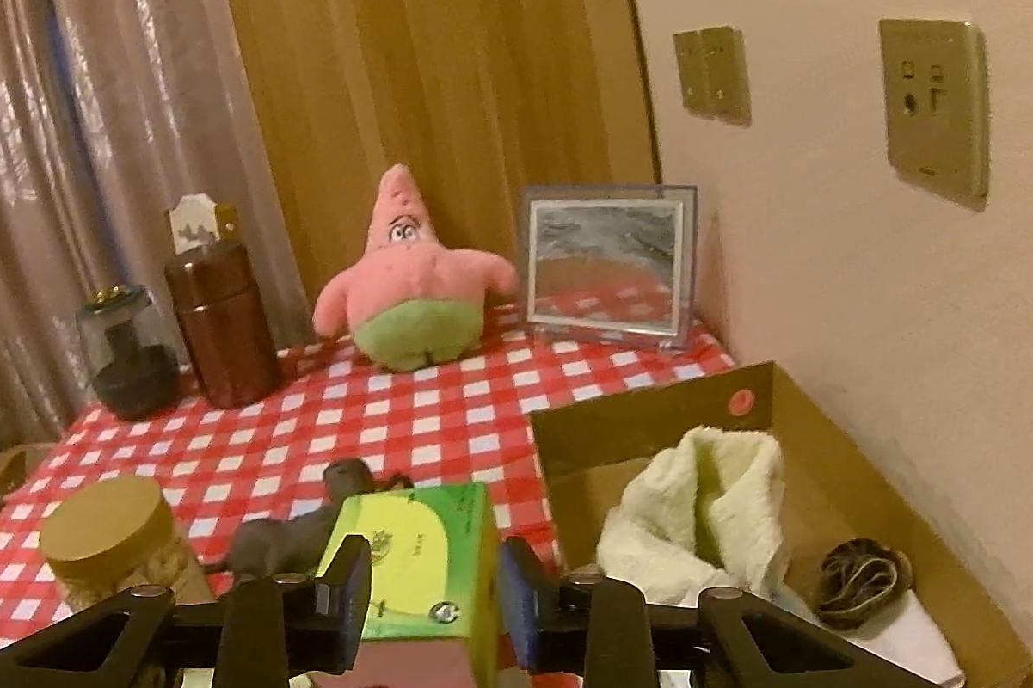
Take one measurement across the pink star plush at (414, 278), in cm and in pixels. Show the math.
Physical span ≈ 16.2 cm
Edges: (363, 251), (484, 315)
Span in the image = √((484 - 363)² + (315 - 251)²) = 137 px
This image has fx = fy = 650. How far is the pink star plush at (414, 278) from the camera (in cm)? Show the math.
Depth = focal length × physical span / span in the image = 650 × 16.2 / 137 = 76.9 cm
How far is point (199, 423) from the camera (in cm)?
76.7
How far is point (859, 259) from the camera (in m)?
0.352
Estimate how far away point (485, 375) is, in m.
0.715
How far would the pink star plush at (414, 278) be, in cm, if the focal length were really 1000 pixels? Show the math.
Depth = focal length × physical span / span in the image = 1000 × 16.2 / 137 = 118.2 cm
